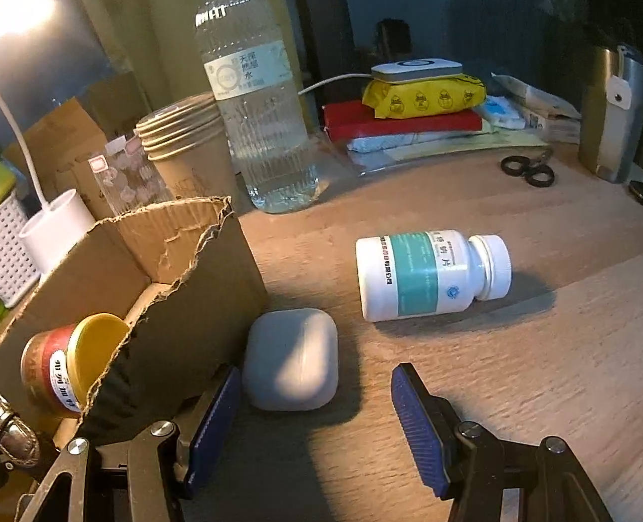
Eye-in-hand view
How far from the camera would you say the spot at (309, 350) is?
133 mm
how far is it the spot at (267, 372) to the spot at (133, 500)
88 mm
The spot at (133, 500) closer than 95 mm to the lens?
yep
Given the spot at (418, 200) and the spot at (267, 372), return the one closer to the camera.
the spot at (267, 372)
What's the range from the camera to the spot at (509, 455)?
62 mm
